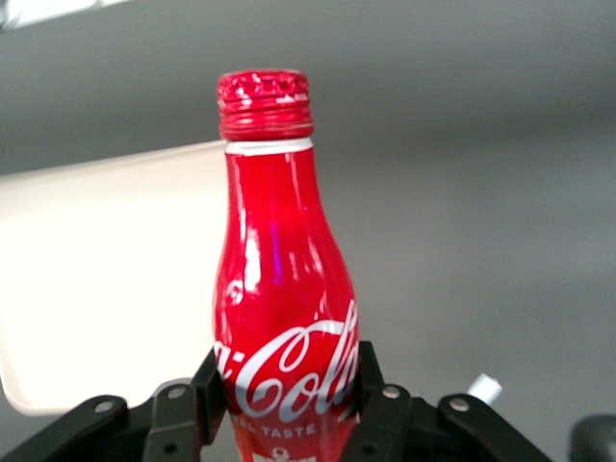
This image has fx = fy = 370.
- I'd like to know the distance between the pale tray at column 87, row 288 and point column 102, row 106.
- Approx. 7.8 inches.
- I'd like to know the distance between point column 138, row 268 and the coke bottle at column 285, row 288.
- Approx. 13.6 inches.
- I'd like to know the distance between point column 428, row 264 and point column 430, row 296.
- Approx. 1.2 inches.
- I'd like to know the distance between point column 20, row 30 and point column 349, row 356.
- Approx. 19.3 inches.
